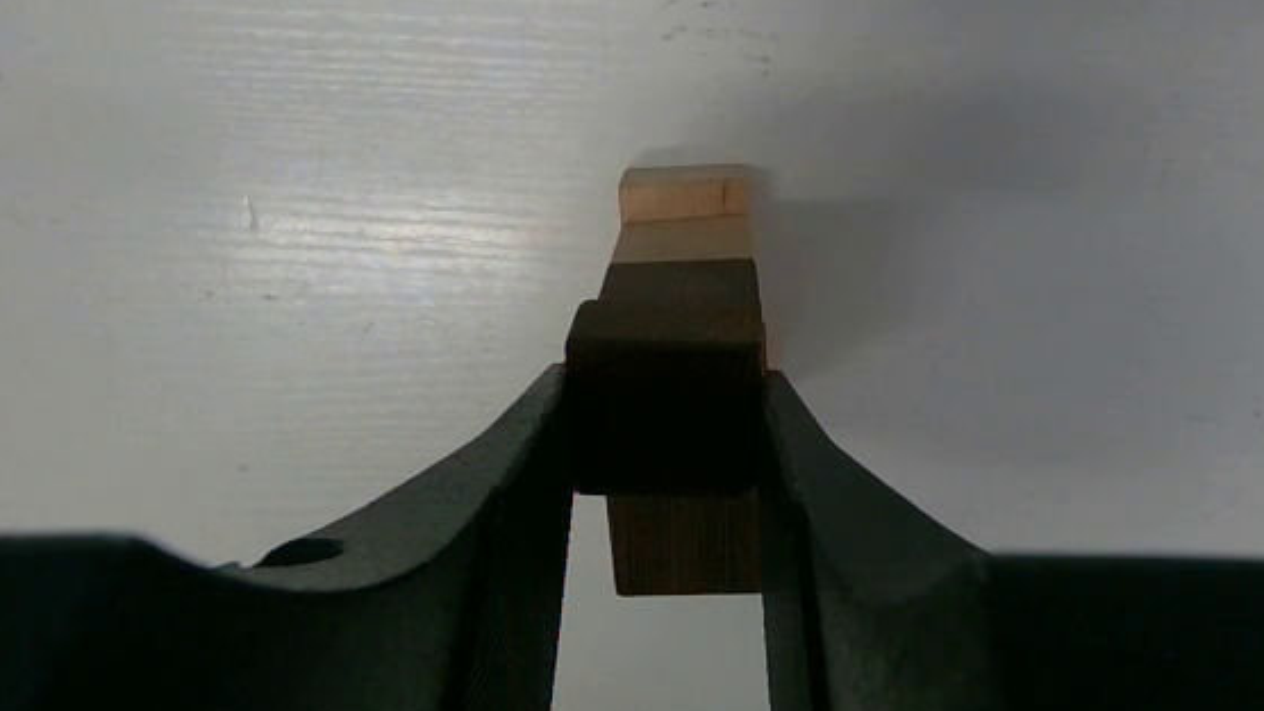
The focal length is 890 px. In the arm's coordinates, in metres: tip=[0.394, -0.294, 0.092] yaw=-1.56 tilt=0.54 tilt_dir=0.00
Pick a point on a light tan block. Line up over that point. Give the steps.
Light tan block: pixel (658, 194)
Spot straight below the gripper: (668, 379)
Gap right in the image ≈ -0.005 m
Gap up in the image ≈ 0.015 m
Image right, in the arm's axes = (cos(yaw), sin(yaw)) = (cos(-1.56), sin(-1.56)) = (0.011, -1.000)
Image up, in the arm's axes = (-sin(yaw), cos(yaw)) = (1.000, 0.011)
Move = gap right × image right + gap up × image up = -0.005 × (0.011, -1.000) + 0.015 × (1.000, 0.011) = (0.015, 0.005) m
Goal = tip + move = (0.394, -0.294) + (0.015, 0.005) = (0.409, -0.289) m
Length of the move = √(0.015² + 0.005²) = 0.016 m
Lined up to begin with (within 0.02 m)? 0.016 < 0.02, so yes
